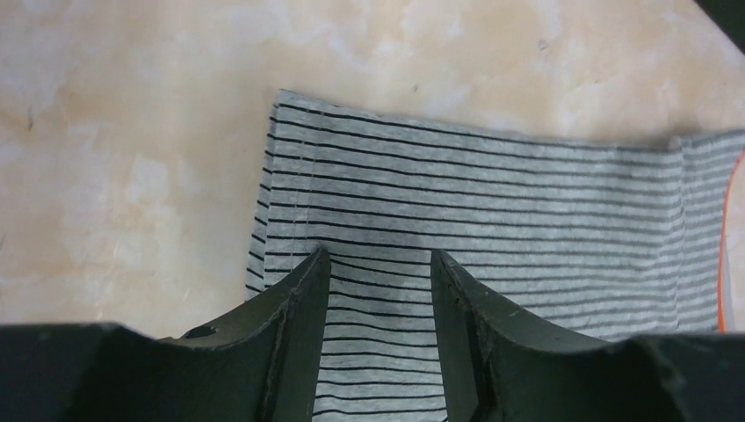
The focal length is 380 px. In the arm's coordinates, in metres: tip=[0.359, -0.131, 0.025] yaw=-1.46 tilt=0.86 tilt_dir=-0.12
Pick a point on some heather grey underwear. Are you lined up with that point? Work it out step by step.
Heather grey underwear: pixel (578, 223)
Going straight down, the gripper lands at: (374, 257)
Gap right in the picture: about 0.100 m
Gap up in the picture: about 0.012 m
Picture right, in the arm's axes = (cos(yaw), sin(yaw)) = (cos(-1.46), sin(-1.46)) = (0.111, -0.994)
Picture up, in the arm's axes = (-sin(yaw), cos(yaw)) = (0.994, 0.111)
Move = gap right * picture right + gap up * picture up = 0.100 * (0.111, -0.994) + 0.012 * (0.994, 0.111) = (0.023, -0.098) m
New position = tip + move = (0.359, -0.131) + (0.023, -0.098) = (0.382, -0.229) m
Distance to move = sqrt(0.023^2 + (-0.098)^2) = 0.101 m
Lined up (within 0.02 m)? 0.101 >= 0.02, so no
